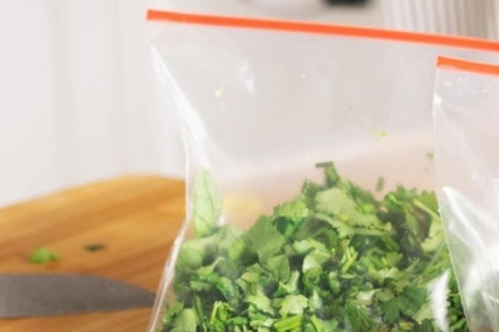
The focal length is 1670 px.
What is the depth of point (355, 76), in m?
0.885
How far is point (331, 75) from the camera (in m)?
0.889
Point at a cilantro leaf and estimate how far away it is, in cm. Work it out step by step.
Position in the image: (206, 203)
Edge pixels: (205, 170), (206, 234)
Apparent size = sqrt((206 - 205)^2 + (234 - 170)^2) = 64 px
True size: about 3.4 cm
Distance from the camera = focal length * true size / apparent size = 1670 * 3.4 / 64 = 88.7 cm
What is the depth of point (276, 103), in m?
0.896
